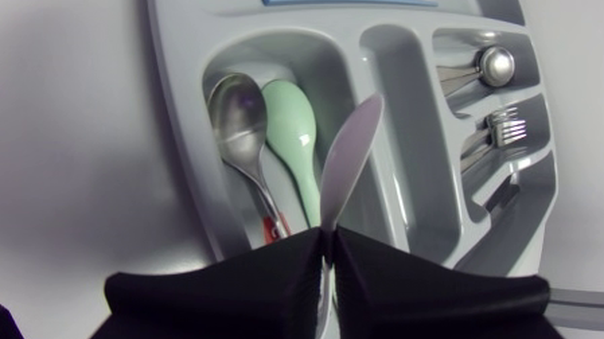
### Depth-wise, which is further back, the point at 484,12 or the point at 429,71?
the point at 484,12

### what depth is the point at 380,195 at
about 12.6 cm

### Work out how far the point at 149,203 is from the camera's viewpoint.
about 11.2 cm

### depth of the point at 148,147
about 11.2 cm

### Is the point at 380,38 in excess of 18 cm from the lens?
no

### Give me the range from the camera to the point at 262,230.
about 13.6 cm

